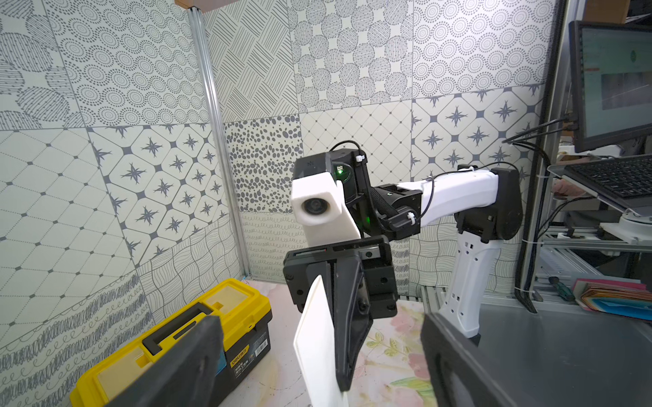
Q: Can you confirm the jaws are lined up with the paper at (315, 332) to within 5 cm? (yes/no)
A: Yes
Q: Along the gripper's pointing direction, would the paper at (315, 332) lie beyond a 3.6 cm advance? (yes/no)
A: No
